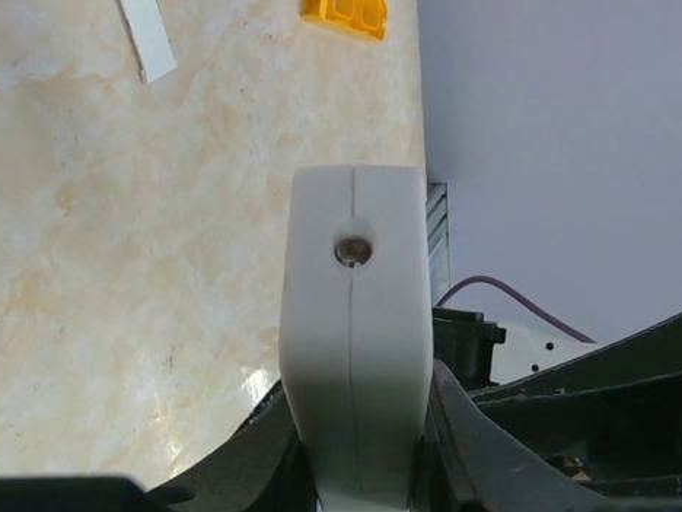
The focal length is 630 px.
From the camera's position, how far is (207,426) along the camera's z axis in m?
0.424

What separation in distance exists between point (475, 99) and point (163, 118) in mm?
518

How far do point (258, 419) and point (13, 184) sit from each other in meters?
0.222

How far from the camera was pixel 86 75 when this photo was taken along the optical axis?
311 mm

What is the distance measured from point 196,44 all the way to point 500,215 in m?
0.560

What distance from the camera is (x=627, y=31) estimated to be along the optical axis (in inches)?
26.76

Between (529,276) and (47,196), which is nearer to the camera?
(47,196)

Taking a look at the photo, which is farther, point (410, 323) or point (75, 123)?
point (75, 123)

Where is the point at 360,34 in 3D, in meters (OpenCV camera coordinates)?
(0.018, -0.193, 0.562)

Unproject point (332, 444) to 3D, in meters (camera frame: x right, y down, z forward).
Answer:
(-0.001, 0.030, 0.099)

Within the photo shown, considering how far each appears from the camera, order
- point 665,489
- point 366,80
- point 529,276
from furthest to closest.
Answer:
point 529,276
point 366,80
point 665,489

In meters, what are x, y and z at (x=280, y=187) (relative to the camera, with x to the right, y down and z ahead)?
(-0.045, -0.051, 0.481)

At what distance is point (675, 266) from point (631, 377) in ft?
2.266

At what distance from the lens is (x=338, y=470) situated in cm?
10.7

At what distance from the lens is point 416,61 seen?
72.3 cm

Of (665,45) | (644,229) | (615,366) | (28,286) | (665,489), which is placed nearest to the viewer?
(665,489)

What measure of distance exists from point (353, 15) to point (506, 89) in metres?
0.297

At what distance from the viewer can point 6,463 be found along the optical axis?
28.7 cm

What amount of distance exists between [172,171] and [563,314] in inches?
25.99

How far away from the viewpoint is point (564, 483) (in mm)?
83

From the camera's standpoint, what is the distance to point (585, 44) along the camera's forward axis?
2.311 feet

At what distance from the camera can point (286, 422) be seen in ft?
0.344

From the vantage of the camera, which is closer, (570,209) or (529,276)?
(570,209)
